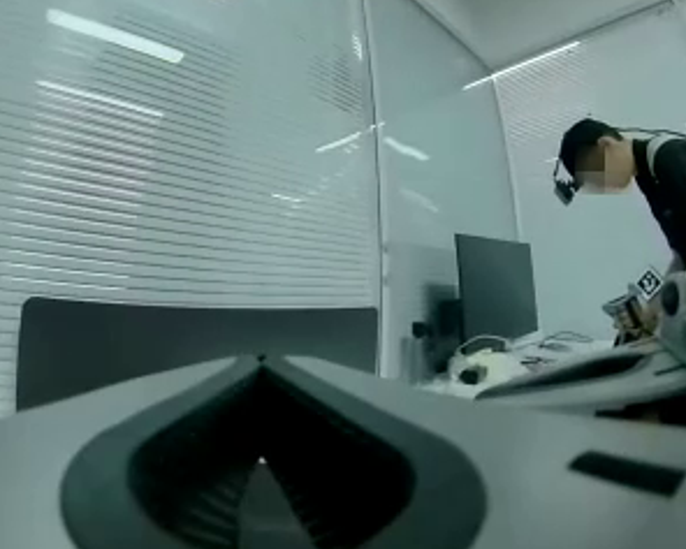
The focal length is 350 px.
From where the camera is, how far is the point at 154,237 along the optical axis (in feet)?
1.861

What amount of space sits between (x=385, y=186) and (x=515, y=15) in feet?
5.852

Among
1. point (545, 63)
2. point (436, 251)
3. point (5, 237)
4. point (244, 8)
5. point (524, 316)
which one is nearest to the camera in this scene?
point (5, 237)

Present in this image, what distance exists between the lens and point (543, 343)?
165.3 centimetres

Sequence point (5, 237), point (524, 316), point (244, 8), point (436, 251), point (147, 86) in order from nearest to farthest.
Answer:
point (5, 237)
point (147, 86)
point (244, 8)
point (436, 251)
point (524, 316)

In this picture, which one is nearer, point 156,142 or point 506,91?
point 156,142

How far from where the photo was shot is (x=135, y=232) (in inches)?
21.36

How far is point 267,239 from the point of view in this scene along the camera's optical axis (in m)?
0.750

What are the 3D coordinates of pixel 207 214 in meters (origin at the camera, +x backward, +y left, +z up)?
(-0.644, 0.264, 0.113)

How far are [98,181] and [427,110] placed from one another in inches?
47.67

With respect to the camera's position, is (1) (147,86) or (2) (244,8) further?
(2) (244,8)

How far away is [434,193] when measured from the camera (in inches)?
49.84

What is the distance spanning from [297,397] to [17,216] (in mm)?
583

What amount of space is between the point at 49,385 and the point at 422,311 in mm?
1021

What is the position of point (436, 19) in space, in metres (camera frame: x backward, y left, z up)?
(-1.487, -0.538, 1.236)

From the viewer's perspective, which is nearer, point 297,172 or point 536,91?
point 297,172

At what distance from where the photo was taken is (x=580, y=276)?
176.6cm

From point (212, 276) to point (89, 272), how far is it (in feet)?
0.764

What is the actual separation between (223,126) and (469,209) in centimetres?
113.6

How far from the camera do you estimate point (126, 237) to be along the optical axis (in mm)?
531

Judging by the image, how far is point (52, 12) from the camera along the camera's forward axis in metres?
0.379

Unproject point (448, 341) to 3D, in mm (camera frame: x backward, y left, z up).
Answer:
(-1236, -358, -232)

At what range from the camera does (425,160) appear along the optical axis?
1236 millimetres
